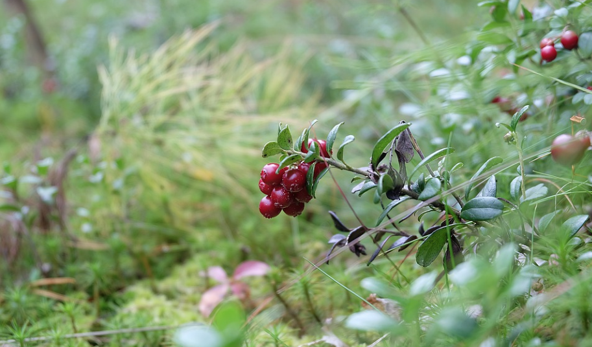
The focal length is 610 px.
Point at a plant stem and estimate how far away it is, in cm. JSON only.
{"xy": [521, 165], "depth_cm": 21.9}
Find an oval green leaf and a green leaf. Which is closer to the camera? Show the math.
Oval green leaf: pixel (430, 159), depth ≈ 21.5 cm
Green leaf: pixel (371, 322), depth ≈ 16.9 cm
Depths: 16.9 < 21.5
Closer to the camera: green leaf
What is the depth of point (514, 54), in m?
0.285
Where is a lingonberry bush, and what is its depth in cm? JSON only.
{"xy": [423, 189], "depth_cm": 22.1}
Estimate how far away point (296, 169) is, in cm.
22.1
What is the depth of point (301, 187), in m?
0.222
